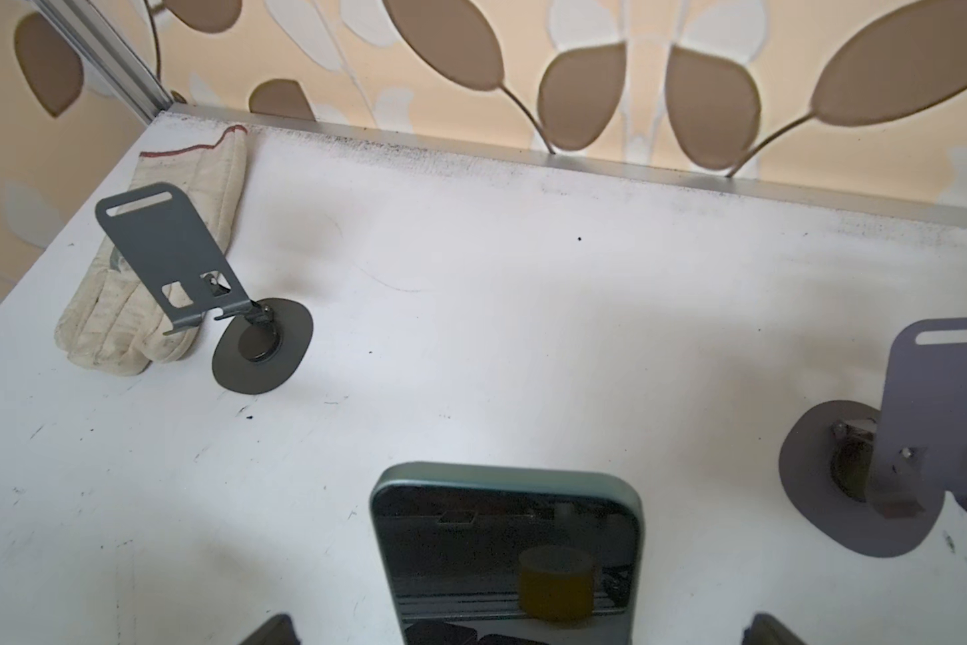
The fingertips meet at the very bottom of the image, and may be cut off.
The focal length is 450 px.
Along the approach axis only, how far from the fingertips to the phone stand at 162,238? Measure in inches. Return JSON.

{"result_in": 9.1}

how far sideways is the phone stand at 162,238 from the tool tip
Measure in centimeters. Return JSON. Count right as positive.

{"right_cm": -22.9}

